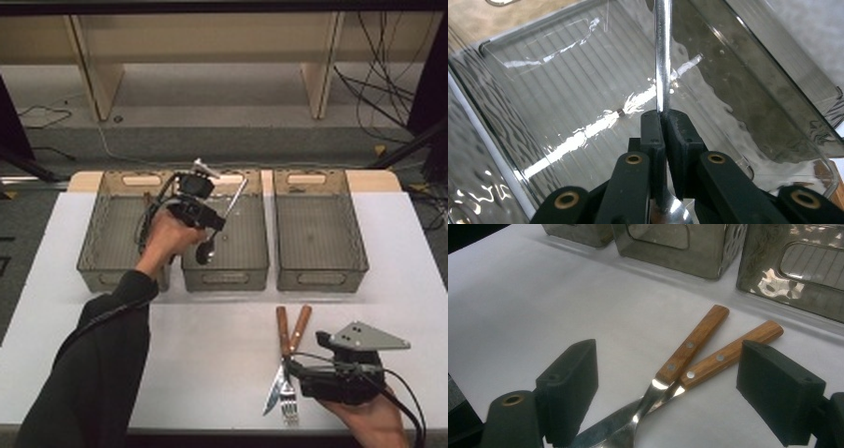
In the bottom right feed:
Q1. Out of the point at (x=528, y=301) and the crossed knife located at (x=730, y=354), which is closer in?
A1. The crossed knife located at (x=730, y=354).

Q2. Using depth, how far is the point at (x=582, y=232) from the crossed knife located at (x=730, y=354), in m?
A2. 0.282 meters.

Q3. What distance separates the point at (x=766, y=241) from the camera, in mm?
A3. 172 millimeters.

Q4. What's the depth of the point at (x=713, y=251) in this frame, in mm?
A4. 211 millimeters.

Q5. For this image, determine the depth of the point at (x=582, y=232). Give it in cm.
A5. 32.2 centimeters.

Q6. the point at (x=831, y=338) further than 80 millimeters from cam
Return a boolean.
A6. True

